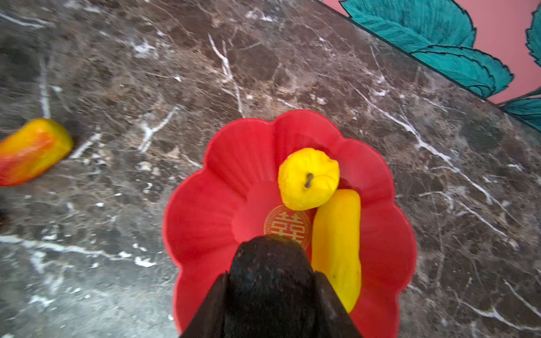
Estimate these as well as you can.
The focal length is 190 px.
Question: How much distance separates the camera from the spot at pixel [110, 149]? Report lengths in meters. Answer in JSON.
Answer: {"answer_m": 0.228}

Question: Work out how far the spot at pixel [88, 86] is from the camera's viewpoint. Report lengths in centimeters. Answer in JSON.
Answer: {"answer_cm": 24.2}

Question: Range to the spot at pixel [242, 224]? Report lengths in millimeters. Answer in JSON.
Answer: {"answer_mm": 229}

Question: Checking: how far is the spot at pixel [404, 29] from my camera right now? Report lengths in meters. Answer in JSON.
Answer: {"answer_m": 0.348}

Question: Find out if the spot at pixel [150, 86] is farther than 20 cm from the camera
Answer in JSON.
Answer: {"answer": true}

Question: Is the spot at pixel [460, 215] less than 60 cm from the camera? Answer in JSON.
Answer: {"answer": true}

